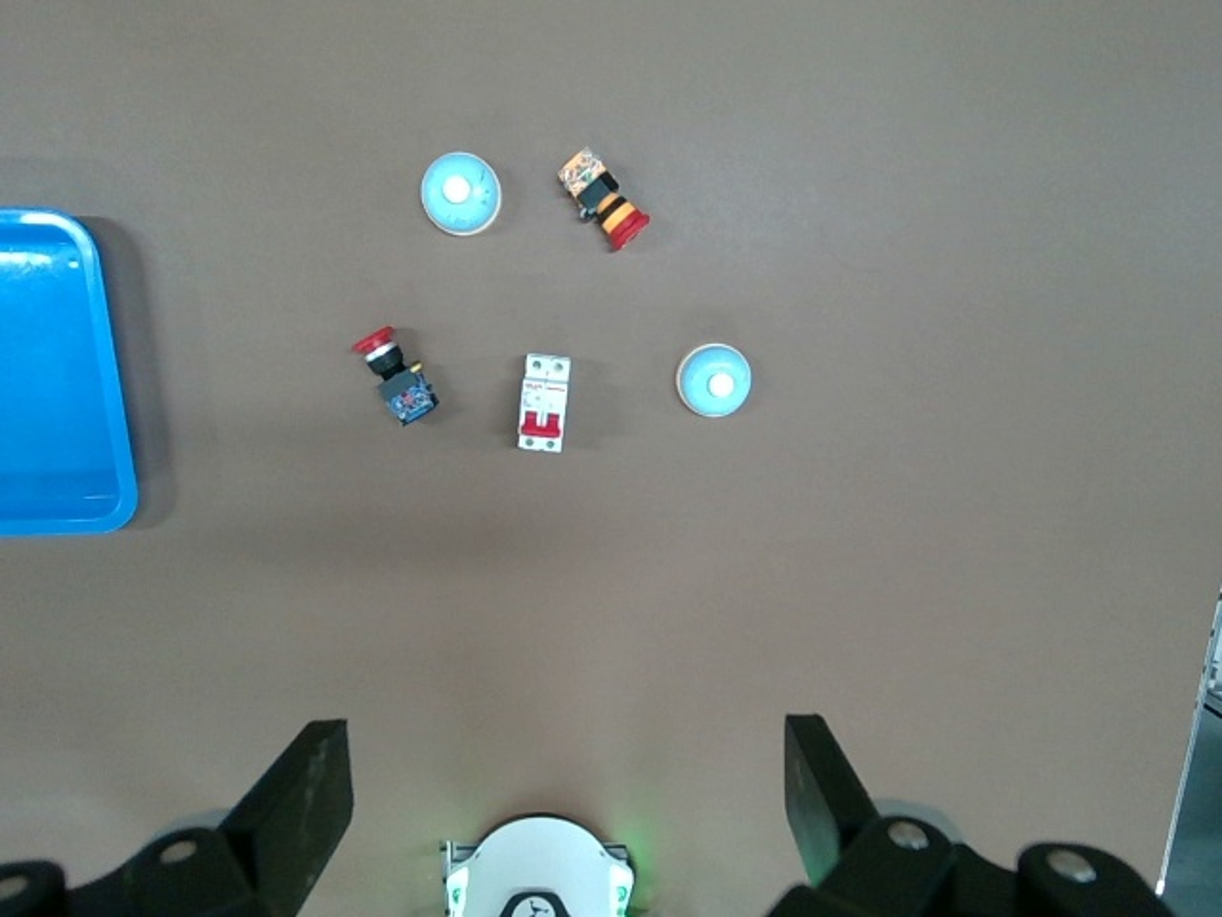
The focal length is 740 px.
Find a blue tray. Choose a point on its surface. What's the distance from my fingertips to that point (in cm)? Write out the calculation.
Where the fingertips would meet: at (566, 730), depth ≈ 16.4 cm
Blue tray: at (65, 447), depth ≈ 63.1 cm
Forward = object depth - fingertip depth = 63.1 - 16.4 = 46.7 cm
Right of the fingertips ≈ -46.4 cm
Down from the fingertips ≈ -7.1 cm
Distance = sqrt(forward^2 + right^2 + down^2) = sqrt(46.7^2 + (-46.4)^2 + (-7.1)^2) = 66.2 cm
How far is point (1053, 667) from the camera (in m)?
0.730
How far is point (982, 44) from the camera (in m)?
0.595
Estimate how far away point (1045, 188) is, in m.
0.623
